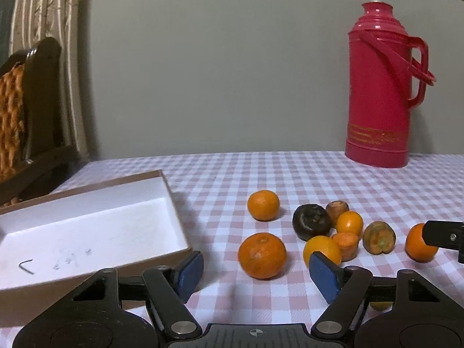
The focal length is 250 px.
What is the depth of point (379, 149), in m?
0.457
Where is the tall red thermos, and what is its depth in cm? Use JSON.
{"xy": [381, 83], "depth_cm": 40.3}
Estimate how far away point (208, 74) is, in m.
0.541
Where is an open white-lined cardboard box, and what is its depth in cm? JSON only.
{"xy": [88, 229], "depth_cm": 27.4}
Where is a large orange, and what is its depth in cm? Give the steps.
Location: (262, 256)
Edge pixels: (243, 269), (283, 242)
Size in pixels = √((283 − 243)² + (269 − 242)²) = 48 px
Physical size ≈ 4.1 cm
Depth = focal length × physical size / size in pixels = 250 × 4.1 / 48 = 21.4 cm
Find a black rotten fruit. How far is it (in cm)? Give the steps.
Location: (310, 221)
Edge pixels: (292, 227), (329, 215)
Size in pixels = √((329 − 292)² + (227 − 215)²) = 39 px
Physical size ≈ 4.2 cm
Depth = focal length × physical size / size in pixels = 250 × 4.2 / 39 = 26.9 cm
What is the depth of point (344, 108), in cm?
55.8
